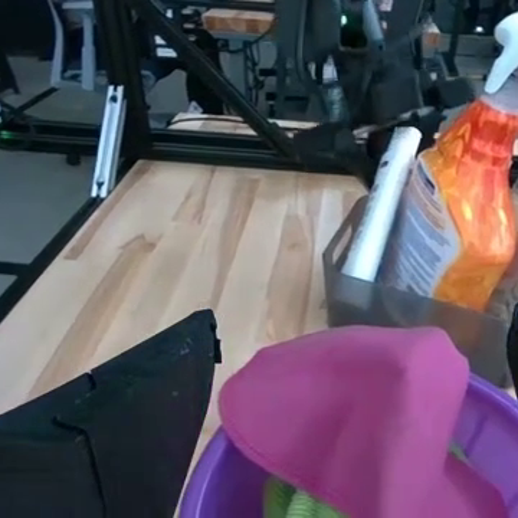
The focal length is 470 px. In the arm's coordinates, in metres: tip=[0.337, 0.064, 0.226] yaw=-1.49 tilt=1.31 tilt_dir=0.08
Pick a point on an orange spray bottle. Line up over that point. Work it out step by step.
Orange spray bottle: at (479, 202)
Going straight down, the gripper lands: below the picture
Gap right in the picture: about 0.101 m
Gap up in the picture: about 0.220 m
Picture right, in the arm's axes = (cos(yaw), sin(yaw)) = (cos(-1.49), sin(-1.49)) = (0.081, -0.997)
Picture up, in the arm's axes = (-sin(yaw), cos(yaw)) = (0.997, 0.081)
Move = gap right * picture right + gap up * picture up = 0.101 * (0.081, -0.997) + 0.220 * (0.997, 0.081) = (0.228, -0.083) m
Goal = tip + move = (0.337, 0.064) + (0.228, -0.083) = (0.565, -0.019) m
Length of the move = sqrt(0.228^2 + (-0.083)^2) = 0.243 m
Lined up already (within 0.02 m)? 0.243 >= 0.02, so no
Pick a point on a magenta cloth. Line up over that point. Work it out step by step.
Magenta cloth: at (350, 403)
Going straight down, the gripper lands: below the picture
Gap right in the picture: about 0.001 m
Gap up in the picture: about 0.047 m
Picture right, in the arm's axes = (cos(yaw), sin(yaw)) = (cos(-1.49), sin(-1.49)) = (0.081, -0.997)
Picture up, in the arm's axes = (-sin(yaw), cos(yaw)) = (0.997, 0.081)
Move = gap right * picture right + gap up * picture up = 0.001 * (0.081, -0.997) + 0.047 * (0.997, 0.081) = (0.047, 0.003) m
Goal = tip + move = (0.337, 0.064) + (0.047, 0.003) = (0.384, 0.067) m
Length of the move = sqrt(0.047^2 + 0.003^2) = 0.047 m
Lined up already (within 0.02 m)? 0.047 >= 0.02, so no
